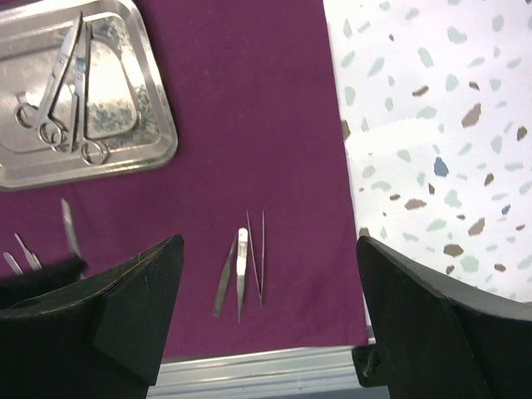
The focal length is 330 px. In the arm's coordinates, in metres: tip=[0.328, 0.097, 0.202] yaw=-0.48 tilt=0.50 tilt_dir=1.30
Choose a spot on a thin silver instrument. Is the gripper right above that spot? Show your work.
Thin silver instrument: at (243, 233)
Where the gripper would land: (293, 151)
Error right in the picture ≈ -0.055 m
Error up in the picture ≈ -0.096 m
Picture right, in the arm's axes = (cos(yaw), sin(yaw)) = (cos(-0.48), sin(-0.48)) = (0.887, -0.462)
Picture up, in the arm's axes = (-sin(yaw), cos(yaw)) = (0.462, 0.887)
Move = error right × picture right + error up × picture up = -0.055 × (0.887, -0.462) + (-0.096) × (0.462, 0.887) = (-0.093, -0.060) m
Goal = tip + move = (0.328, 0.097) + (-0.093, -0.060) = (0.235, 0.037) m
Length of the move = √((-0.093)² + (-0.060)²) = 0.111 m
Lined up (within 0.02 m)? 0.111 ≥ 0.02, so no
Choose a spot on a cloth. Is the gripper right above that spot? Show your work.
Cloth: at (246, 66)
Where the gripper would land: (293, 151)
Error right in the picture ≈ -0.044 m
Error up in the picture ≈ 0.078 m
Picture right, in the arm's axes = (cos(yaw), sin(yaw)) = (cos(-0.48), sin(-0.48)) = (0.887, -0.462)
Picture up, in the arm's axes = (-sin(yaw), cos(yaw)) = (0.462, 0.887)
Move = error right × picture right + error up × picture up = -0.044 × (0.887, -0.462) + 0.078 × (0.462, 0.887) = (-0.003, 0.090) m
Goal = tip + move = (0.328, 0.097) + (-0.003, 0.090) = (0.325, 0.187) m
Length of the move = √((-0.003)² + 0.090²) = 0.090 m
Lined up (within 0.02 m)? 0.090 ≥ 0.02, so no
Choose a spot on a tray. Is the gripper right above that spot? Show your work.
Tray: at (130, 115)
Where the gripper would land: (293, 151)
Error right in the picture ≈ -0.162 m
Error up in the picture ≈ 0.033 m
Picture right, in the arm's axes = (cos(yaw), sin(yaw)) = (cos(-0.48), sin(-0.48)) = (0.887, -0.462)
Picture up, in the arm's axes = (-sin(yaw), cos(yaw)) = (0.462, 0.887)
Move = error right × picture right + error up × picture up = -0.162 × (0.887, -0.462) + 0.033 × (0.462, 0.887) = (-0.128, 0.104) m
Goal = tip + move = (0.328, 0.097) + (-0.128, 0.104) = (0.200, 0.201) m
Length of the move = √((-0.128)² + 0.104²) = 0.165 m
Lined up (within 0.02 m)? 0.165 ≥ 0.02, so no
